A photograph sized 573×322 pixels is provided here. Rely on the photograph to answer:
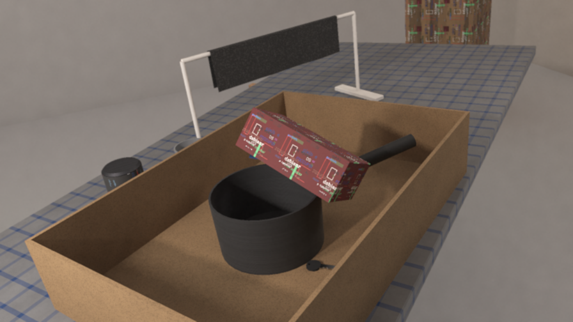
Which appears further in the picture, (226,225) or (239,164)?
(239,164)

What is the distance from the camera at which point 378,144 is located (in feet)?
3.201

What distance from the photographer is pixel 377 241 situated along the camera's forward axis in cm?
59.5

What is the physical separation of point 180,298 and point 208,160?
294 millimetres

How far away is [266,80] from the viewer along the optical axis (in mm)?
1546

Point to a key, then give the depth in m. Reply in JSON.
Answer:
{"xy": [317, 266], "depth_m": 0.701}

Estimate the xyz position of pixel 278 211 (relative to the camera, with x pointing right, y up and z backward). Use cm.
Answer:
(-1.4, -8.8, -84.1)

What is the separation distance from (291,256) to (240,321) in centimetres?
11.7

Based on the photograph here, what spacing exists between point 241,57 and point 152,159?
12.19 inches

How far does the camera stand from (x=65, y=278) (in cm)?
61.7

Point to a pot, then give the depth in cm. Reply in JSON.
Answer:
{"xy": [271, 200], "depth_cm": 83.5}

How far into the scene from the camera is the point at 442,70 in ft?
4.677

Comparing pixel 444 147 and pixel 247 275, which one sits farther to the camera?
pixel 444 147

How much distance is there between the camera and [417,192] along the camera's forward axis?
0.688 meters

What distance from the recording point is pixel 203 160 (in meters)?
0.889

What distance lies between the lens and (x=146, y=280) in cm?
72.5

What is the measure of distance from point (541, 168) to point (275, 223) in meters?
2.130

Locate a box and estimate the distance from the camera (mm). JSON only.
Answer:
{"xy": [302, 155], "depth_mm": 648}

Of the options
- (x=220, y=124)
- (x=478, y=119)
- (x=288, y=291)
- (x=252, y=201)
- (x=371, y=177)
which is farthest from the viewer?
(x=220, y=124)

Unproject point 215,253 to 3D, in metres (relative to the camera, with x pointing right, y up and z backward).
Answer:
(-0.112, -0.145, -0.764)
